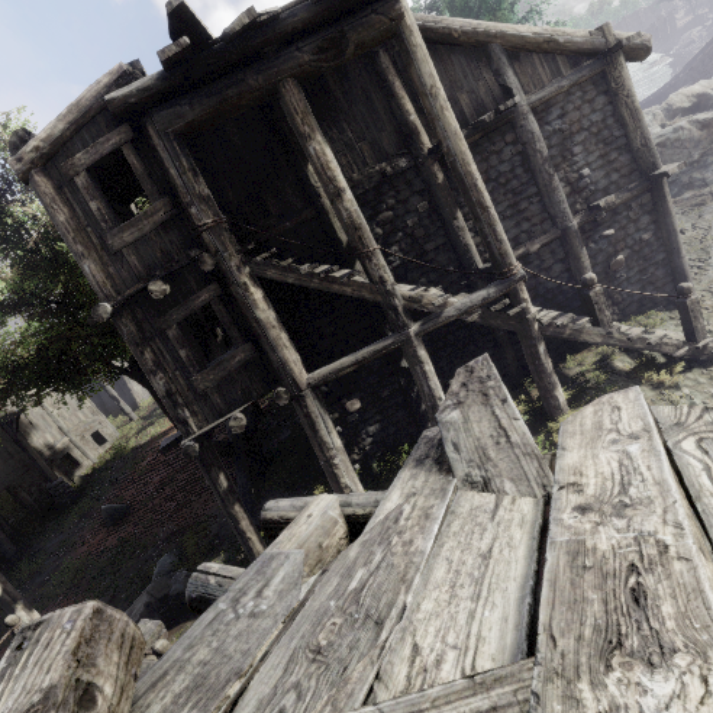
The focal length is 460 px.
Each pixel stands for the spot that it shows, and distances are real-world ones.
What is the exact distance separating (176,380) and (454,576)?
768cm

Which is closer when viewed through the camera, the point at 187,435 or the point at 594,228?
the point at 187,435

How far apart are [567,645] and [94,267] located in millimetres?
8762

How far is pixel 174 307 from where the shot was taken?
833 cm

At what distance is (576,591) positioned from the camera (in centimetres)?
147

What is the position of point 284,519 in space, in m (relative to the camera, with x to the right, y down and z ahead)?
(-0.52, 1.17, 3.22)

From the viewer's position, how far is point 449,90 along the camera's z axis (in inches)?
420

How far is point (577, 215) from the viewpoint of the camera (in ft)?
37.8

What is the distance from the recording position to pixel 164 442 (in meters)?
9.12

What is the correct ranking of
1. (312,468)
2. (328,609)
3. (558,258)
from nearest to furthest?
(328,609) < (558,258) < (312,468)

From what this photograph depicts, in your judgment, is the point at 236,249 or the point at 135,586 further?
the point at 135,586

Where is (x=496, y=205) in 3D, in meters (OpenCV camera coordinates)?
(3.24, -3.48, 11.25)

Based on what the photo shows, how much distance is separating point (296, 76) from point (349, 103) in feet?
8.36

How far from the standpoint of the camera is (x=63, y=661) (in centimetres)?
134

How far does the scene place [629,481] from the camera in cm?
200

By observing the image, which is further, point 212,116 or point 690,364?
point 690,364

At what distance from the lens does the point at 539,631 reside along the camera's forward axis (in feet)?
4.45

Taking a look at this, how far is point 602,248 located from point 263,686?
41.3 feet

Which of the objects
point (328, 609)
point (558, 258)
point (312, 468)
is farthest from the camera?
point (312, 468)

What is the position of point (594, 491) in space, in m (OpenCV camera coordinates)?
(1.04, 0.60, 2.03)

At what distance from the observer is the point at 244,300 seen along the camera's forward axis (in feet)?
27.4

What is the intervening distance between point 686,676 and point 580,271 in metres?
11.9

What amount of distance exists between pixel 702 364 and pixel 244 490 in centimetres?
1043
